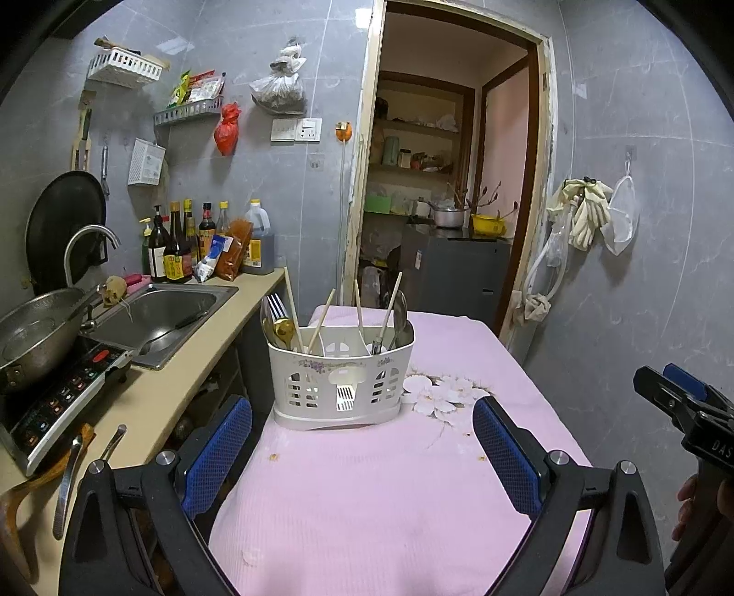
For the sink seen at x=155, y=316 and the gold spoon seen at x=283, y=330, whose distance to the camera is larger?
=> sink
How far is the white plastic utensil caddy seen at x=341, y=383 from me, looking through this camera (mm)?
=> 337
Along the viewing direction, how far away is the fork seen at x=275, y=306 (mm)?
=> 352
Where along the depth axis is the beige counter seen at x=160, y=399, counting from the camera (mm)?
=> 347
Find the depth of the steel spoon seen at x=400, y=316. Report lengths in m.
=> 0.373
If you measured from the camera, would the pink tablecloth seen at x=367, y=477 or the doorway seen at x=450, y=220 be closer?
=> pink tablecloth
